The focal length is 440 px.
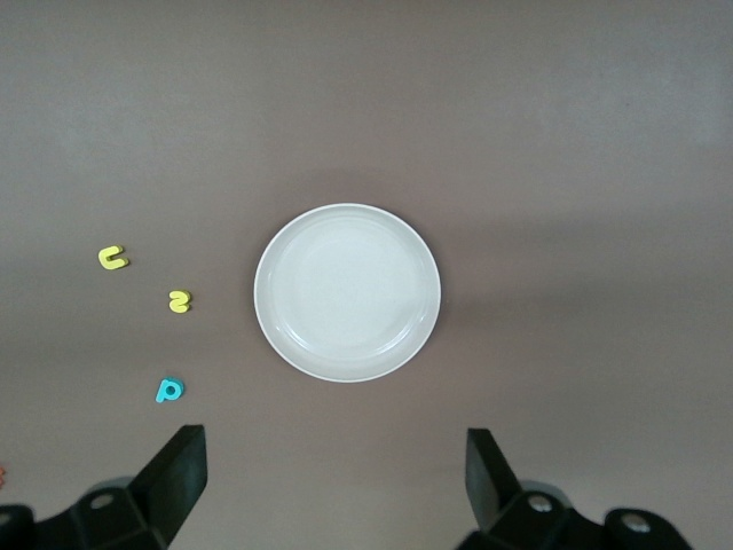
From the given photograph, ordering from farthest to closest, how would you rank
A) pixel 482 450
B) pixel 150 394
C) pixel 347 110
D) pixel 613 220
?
pixel 150 394 → pixel 613 220 → pixel 347 110 → pixel 482 450

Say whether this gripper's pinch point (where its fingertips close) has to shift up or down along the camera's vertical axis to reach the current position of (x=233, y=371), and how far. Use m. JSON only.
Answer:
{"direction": "down", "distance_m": 0.050}

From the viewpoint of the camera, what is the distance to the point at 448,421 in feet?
1.76

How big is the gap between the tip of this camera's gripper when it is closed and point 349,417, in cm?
38.5

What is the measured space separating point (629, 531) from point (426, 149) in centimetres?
41.1

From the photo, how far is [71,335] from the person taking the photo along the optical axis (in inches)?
19.49

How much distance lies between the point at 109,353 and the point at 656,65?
66.5 centimetres

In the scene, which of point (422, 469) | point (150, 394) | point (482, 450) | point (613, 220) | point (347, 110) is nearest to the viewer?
point (482, 450)

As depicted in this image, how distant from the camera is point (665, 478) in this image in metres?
0.56

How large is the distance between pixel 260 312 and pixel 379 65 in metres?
0.28

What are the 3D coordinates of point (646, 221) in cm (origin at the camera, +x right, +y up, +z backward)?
(30.6, 6.1, -48.5)

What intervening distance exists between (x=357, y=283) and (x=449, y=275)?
102mm

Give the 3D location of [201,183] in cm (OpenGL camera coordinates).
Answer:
(-17.5, 9.7, -46.0)

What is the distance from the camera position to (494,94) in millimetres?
449

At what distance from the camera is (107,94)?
17.14 inches

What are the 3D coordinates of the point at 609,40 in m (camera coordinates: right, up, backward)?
(0.241, 0.237, -0.440)

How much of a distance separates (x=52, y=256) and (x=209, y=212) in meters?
0.18

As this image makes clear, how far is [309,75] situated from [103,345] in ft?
1.23

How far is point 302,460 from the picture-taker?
0.55m

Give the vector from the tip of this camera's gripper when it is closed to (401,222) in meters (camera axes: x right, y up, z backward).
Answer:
(0.043, 0.115, -0.289)

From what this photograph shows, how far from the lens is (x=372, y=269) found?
485mm

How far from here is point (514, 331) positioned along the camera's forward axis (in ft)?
1.68

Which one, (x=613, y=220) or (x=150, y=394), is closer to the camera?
(x=613, y=220)

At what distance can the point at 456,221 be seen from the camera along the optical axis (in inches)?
18.86

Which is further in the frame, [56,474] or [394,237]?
[56,474]

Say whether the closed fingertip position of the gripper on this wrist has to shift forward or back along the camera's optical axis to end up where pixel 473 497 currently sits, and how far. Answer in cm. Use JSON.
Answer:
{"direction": "back", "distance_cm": 2.5}

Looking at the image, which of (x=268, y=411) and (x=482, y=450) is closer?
(x=482, y=450)
